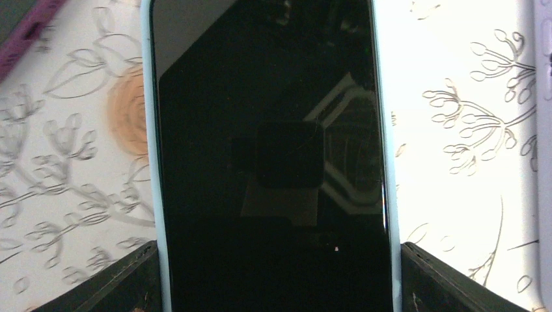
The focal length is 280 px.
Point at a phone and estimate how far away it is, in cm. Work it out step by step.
Pixel: (269, 129)
Edges: (150, 160), (390, 152)
Span in pixels = sqrt((390 - 150)**2 + (160 - 152)**2) = 240 px
True span ~ 7.8 cm
Depth = focal length * true span / span in pixels = 280 * 7.8 / 240 = 9.1 cm
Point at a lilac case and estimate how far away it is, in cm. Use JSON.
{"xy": [25, 32], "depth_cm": 10.1}
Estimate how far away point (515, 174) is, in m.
0.10
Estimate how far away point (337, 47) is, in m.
0.09
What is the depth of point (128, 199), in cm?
10.7
